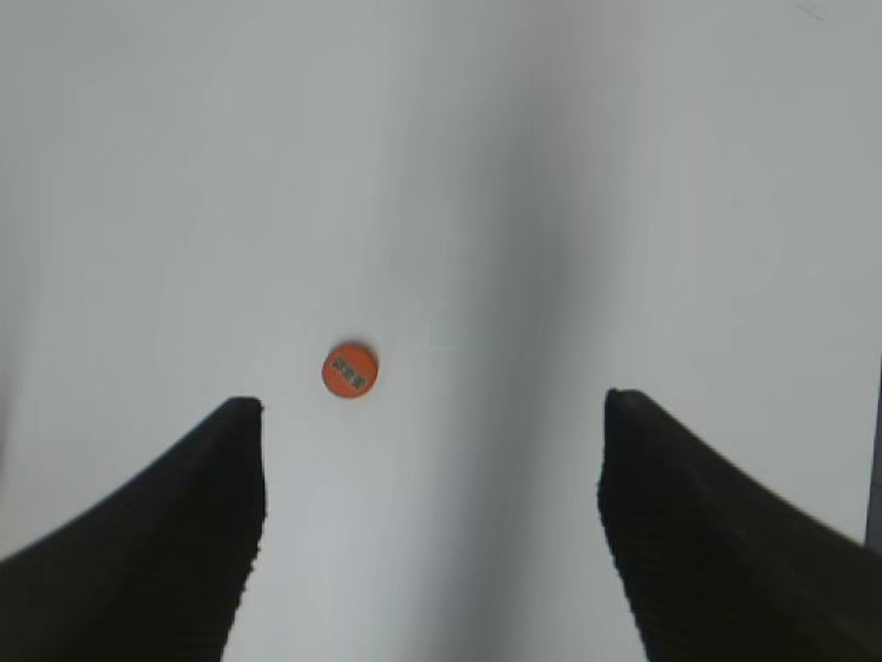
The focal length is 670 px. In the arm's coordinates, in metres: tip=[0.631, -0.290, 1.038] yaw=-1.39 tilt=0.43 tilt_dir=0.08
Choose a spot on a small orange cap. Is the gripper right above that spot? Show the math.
Small orange cap: at (350, 368)
Going straight down, the gripper lands at: (407, 353)
Error right in the image ≈ -0.031 m
Error up in the image ≈ -0.006 m
Image right, in the arm's axes = (cos(yaw), sin(yaw)) = (cos(-1.39), sin(-1.39)) = (0.180, -0.984)
Image up, in the arm's axes = (-sin(yaw), cos(yaw)) = (0.984, 0.180)
Move = error right × image right + error up × image up = -0.031 × (0.180, -0.984) + (-0.006) × (0.984, 0.180) = (-0.011, 0.029) m
Goal = tip + move = (0.631, -0.290) + (-0.011, 0.029) = (0.620, -0.261) m
Length of the move = √((-0.011)² + 0.029²) = 0.031 m
Lined up (within 0.02 m)? 0.031 ≥ 0.02, so no
